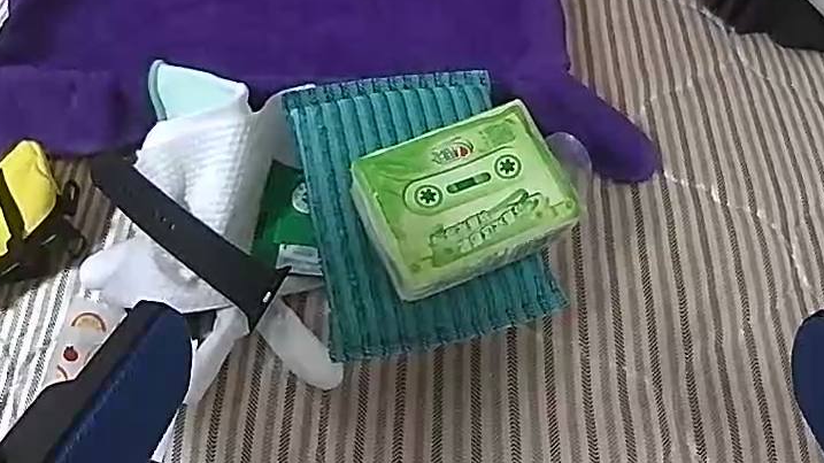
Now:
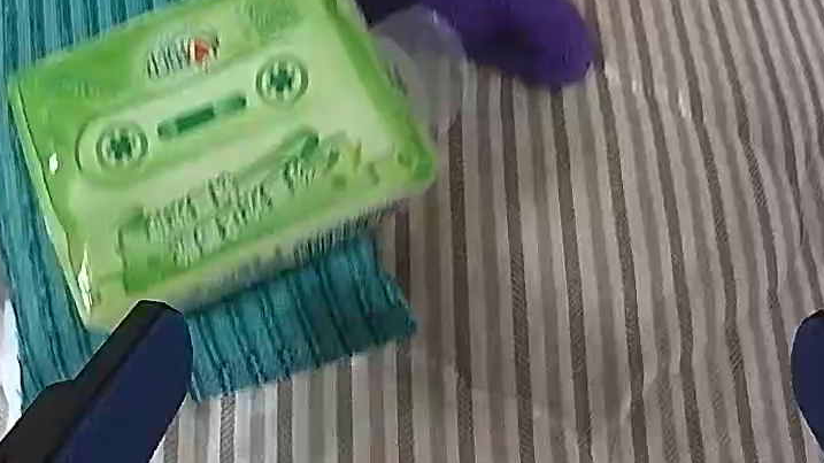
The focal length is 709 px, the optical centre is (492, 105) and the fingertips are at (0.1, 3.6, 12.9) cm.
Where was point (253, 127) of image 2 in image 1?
[495, 188]
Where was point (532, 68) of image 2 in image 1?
[619, 172]
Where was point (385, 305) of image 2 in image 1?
[549, 291]
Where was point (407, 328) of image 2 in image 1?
[559, 306]
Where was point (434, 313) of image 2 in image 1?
[567, 305]
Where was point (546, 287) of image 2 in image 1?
[631, 296]
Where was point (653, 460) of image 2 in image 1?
[700, 402]
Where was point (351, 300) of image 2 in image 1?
[532, 284]
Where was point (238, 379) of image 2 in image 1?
[464, 330]
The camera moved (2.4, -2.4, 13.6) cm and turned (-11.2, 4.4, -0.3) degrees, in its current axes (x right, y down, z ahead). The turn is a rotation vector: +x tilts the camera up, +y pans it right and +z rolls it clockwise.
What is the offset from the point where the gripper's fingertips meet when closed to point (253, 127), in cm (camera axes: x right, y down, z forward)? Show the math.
Match in image 1: (495, 188)
Lens distortion: small
With the camera's turn undone = (495, 188) rotated by (11.2, -4.4, 0.3) degrees = (440, 49)
Shift in x = 440 − 253 = 187 px
Pixels from centre = 440 − 492 = -52 px
Depth = (focal length × move right − pixels from centre × move ahead) ÷ shift = (709 × 2.4 − (-52) × 13.6) ÷ 187 = (1701.6 − (-707.2)) ÷ 187 = 2408.8 ÷ 187 = 12.9 cm
Right of the camera ≈ -4.5 cm
Down from the camera ≈ 0.4 cm
Offset = (right, down, depth) − fingertips = (-4.5, 0.4, 12.9) − (0.1, 3.6, 12.9) = (-4.6, -3.2, 0.0) cm
Between the fingers? no
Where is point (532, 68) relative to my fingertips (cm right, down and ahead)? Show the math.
Match in image 1: (619, 172)
Lens distortion: too large to triangulate
Depth by eye ≈ 21.9 cm
Right of the camera = (x − centre x) × depth ÷ focal length = (532 − 492) × 21.9 ÷ 709 = 1.2 cm
Down from the camera = (y − centre y) × depth ÷ focal length = (68 − 105) × 21.9 ÷ 709 = -1.1 cm
Offset = (right, down, depth) − fingertips = (1.2, -1.1, 21.9) − (0.1, 3.6, 12.9) = (1.1, -4.7, 9.0) cm
Between the fingers? no
